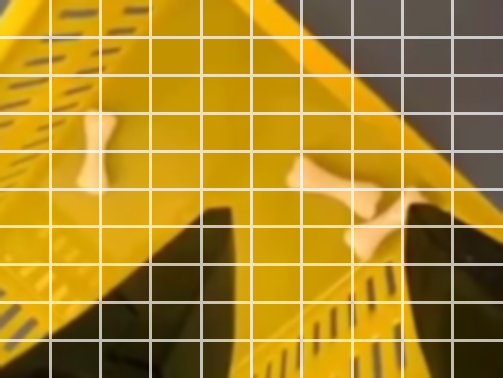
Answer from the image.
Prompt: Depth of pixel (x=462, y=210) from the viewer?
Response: Around 11.5cm

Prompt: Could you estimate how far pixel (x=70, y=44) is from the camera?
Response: Around 14.5cm

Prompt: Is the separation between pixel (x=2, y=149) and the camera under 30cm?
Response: Yes

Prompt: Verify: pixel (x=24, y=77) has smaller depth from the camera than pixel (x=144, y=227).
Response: Yes

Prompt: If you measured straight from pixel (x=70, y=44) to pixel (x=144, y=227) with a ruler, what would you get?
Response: Around 6.8cm

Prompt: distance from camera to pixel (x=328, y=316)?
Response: Around 18.2cm

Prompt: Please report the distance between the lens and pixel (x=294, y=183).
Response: Around 17.5cm

